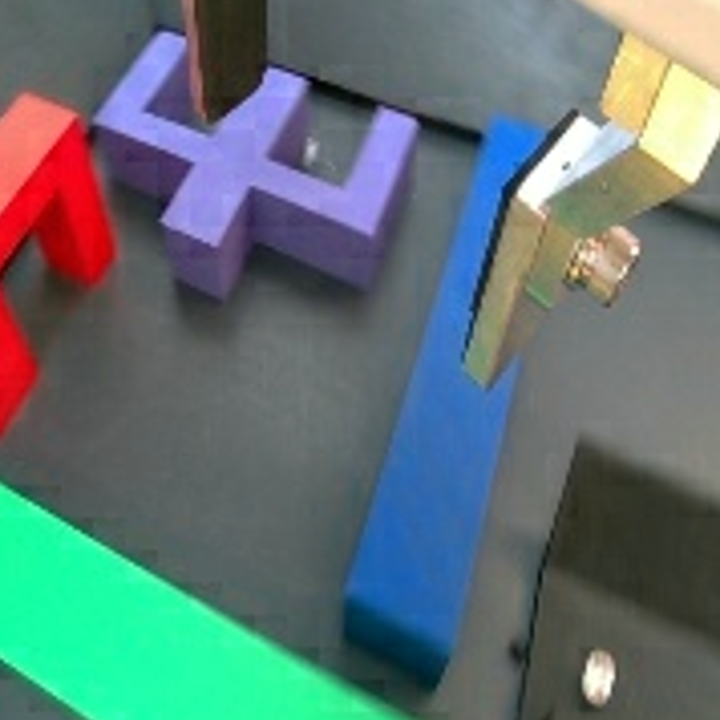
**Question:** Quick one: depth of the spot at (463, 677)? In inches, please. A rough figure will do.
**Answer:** I'd say 9 in.

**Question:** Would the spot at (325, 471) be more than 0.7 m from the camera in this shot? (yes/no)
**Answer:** no

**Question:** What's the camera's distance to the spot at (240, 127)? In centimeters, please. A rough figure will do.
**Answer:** 32 cm or so.

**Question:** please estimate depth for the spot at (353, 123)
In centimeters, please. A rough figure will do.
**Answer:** Roughly 37 cm.

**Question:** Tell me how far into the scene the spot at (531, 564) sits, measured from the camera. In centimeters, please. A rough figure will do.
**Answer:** I'd say 26 cm.

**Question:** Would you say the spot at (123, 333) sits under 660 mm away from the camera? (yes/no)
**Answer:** yes

